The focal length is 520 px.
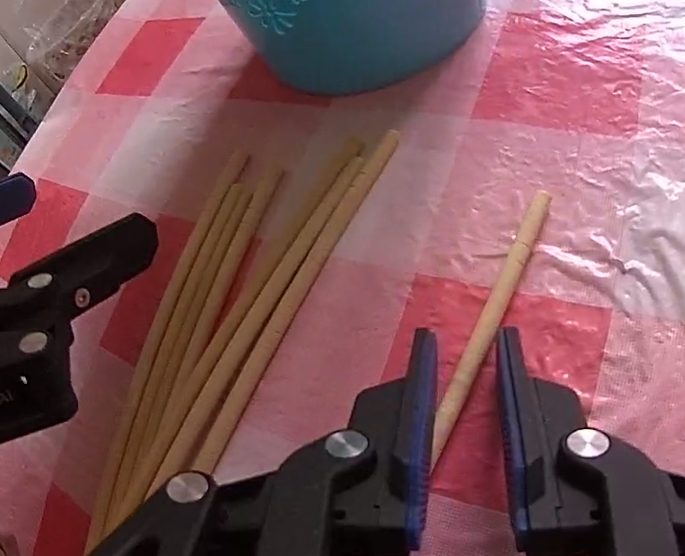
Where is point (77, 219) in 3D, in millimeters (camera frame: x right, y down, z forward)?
(-126, -23, 219)

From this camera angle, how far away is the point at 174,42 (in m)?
0.251

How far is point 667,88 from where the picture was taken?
0.447 ft

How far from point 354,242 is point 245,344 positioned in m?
0.046

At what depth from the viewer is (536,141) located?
14.9 centimetres

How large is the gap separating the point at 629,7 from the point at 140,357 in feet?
0.726

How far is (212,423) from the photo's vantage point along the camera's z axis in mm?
153

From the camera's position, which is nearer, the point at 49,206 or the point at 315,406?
the point at 315,406

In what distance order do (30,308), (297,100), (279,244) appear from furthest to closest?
(297,100), (279,244), (30,308)

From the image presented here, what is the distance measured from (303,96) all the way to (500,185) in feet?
0.297

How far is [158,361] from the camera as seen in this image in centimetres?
16.6

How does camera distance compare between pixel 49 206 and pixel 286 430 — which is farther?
pixel 49 206

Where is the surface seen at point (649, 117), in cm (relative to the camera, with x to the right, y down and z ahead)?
(9.5, -5.0, 13.6)

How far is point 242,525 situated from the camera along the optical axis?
7.4cm

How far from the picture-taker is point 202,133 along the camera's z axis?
20.8cm

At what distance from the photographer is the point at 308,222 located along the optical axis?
0.552 ft

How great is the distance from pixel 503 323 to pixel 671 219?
56 millimetres

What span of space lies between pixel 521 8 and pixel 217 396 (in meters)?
0.178

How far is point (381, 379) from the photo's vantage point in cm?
13.8

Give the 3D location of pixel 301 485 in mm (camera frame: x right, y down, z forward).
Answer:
(-8, 32, 75)

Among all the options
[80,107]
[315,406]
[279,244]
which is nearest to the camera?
[315,406]

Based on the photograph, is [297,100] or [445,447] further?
[297,100]

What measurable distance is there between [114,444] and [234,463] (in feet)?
0.168
